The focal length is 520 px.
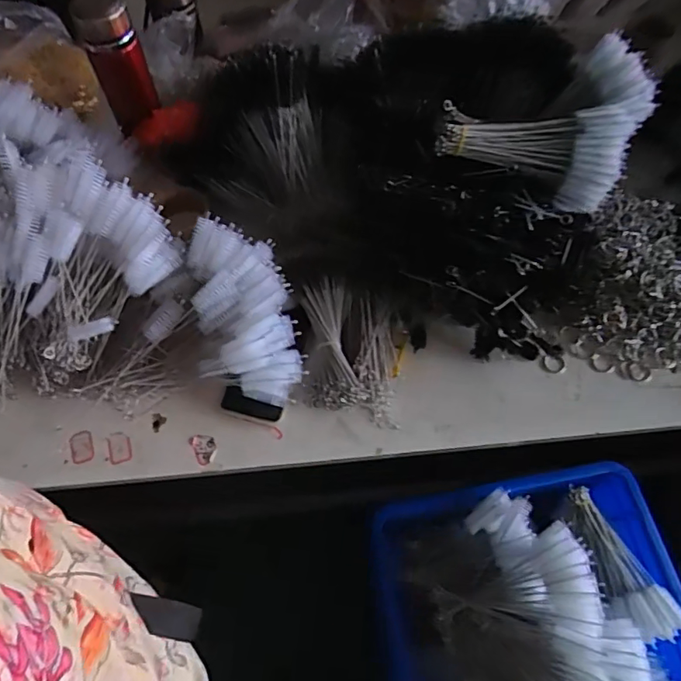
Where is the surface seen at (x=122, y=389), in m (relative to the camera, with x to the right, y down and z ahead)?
(-0.243, 0.055, 0.579)

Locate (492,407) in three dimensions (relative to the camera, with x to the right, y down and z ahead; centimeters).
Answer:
(17.7, 7.8, 60.2)

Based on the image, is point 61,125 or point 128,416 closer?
point 128,416

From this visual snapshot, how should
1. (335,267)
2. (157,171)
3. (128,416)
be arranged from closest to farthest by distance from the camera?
1. (128,416)
2. (335,267)
3. (157,171)

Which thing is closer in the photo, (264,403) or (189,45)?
(264,403)

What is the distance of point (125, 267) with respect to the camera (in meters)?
0.563

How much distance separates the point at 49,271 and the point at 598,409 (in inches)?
24.30

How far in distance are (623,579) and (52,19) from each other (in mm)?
1070

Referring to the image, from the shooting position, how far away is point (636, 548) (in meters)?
0.733

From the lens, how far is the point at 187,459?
0.578m

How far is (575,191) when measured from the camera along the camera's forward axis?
580 millimetres

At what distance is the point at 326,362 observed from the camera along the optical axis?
59.0cm

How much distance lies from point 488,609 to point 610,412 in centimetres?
29.7

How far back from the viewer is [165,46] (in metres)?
0.857

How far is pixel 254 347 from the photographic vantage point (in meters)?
0.531

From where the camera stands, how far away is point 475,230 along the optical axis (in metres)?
0.568

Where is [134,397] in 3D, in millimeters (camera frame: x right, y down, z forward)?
(-229, 63, 577)

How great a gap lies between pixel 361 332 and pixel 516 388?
19.4 centimetres

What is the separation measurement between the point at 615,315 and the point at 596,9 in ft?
2.096

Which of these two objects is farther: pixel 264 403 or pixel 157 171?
pixel 157 171

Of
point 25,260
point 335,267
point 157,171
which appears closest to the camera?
point 25,260

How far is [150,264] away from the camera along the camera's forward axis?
0.574m

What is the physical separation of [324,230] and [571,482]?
53.0cm
